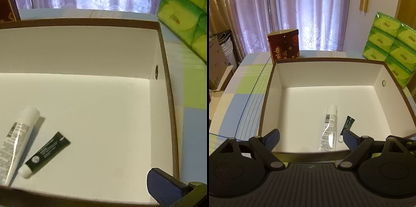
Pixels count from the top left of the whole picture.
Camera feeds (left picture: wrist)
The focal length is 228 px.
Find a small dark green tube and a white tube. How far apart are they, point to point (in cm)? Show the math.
Small dark green tube: pixel (49, 151), depth ~ 31.7 cm
White tube: pixel (17, 140), depth ~ 31.9 cm
Offset in the image plane ~ 4.9 cm
Depth offset = 31.9 - 31.7 = 0.2 cm
Straight-line distance = sqrt(offset in the image plane**2 + depth offset**2) = sqrt(4.9**2 + 0.2**2) = 4.9 cm
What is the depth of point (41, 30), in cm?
33.6
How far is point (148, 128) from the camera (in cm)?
32.9
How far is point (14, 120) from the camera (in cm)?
36.8
